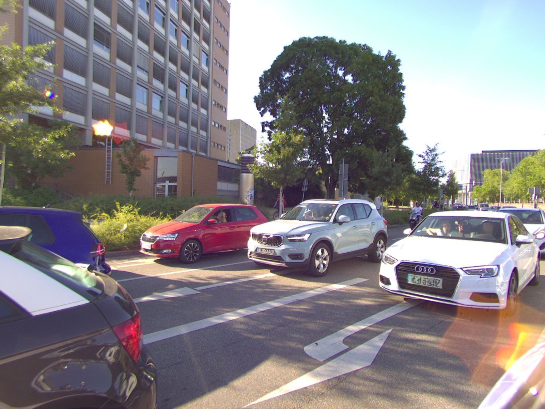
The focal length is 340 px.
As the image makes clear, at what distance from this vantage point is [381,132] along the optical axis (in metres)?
32.6

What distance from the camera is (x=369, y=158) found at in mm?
32645

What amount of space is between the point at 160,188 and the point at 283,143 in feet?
53.9

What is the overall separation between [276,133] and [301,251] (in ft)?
30.4

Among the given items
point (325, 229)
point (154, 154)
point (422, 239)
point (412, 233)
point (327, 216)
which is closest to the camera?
point (422, 239)

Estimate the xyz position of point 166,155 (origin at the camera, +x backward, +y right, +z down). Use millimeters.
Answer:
(-27227, -8768, -3896)

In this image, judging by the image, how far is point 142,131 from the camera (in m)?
40.5

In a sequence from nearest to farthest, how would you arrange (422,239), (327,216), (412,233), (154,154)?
(422,239) → (412,233) → (327,216) → (154,154)

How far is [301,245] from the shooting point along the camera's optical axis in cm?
689

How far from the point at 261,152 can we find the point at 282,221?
8.29 metres

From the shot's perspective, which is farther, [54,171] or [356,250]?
[54,171]

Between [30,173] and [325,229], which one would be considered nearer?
[325,229]

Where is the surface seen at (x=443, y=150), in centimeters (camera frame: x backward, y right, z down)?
(-3299, 1602, -489)

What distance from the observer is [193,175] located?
2844cm

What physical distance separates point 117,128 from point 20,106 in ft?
100

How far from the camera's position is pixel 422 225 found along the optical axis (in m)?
6.54

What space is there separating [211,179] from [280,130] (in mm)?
17775

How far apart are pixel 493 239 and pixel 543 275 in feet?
10.8

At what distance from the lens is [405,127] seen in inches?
1374

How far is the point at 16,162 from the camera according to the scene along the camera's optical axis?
77.3 feet

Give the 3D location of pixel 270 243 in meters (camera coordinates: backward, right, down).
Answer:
(-7.11, -0.05, 0.79)

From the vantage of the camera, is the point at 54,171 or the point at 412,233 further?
the point at 54,171

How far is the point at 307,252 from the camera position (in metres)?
6.89
